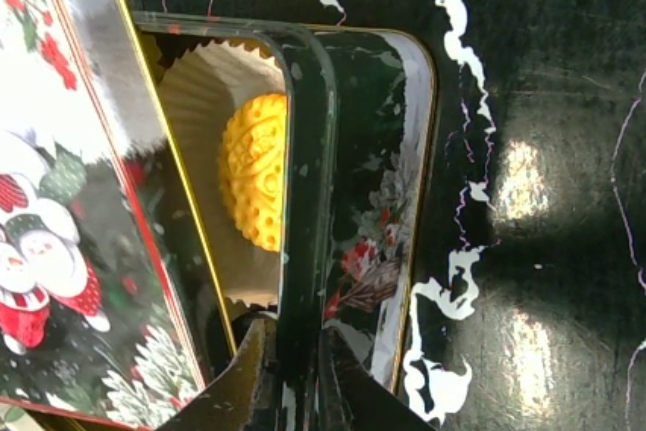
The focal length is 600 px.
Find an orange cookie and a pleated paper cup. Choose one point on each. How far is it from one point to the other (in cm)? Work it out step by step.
Orange cookie: at (252, 143), depth ≈ 17.4 cm
Pleated paper cup: at (216, 78), depth ≈ 17.6 cm
Gap across the image ≈ 2.3 cm
Depth gap = 17.6 - 17.4 = 0.2 cm
Distance = √(gap across the image² + depth gap²) = √(2.3² + 0.2²) = 2.3 cm
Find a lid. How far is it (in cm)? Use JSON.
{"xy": [44, 284], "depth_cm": 18.7}
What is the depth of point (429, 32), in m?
0.151
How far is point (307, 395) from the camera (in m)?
0.136
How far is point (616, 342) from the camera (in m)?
0.139
